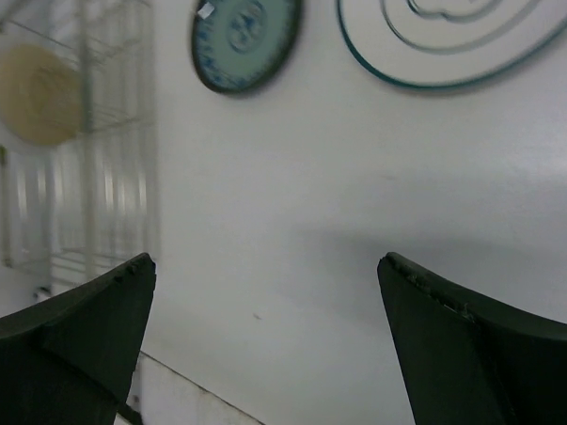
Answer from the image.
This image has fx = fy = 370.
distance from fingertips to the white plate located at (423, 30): 0.235 meters
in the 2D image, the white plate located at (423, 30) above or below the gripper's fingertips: above
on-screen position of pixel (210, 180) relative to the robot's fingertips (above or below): above
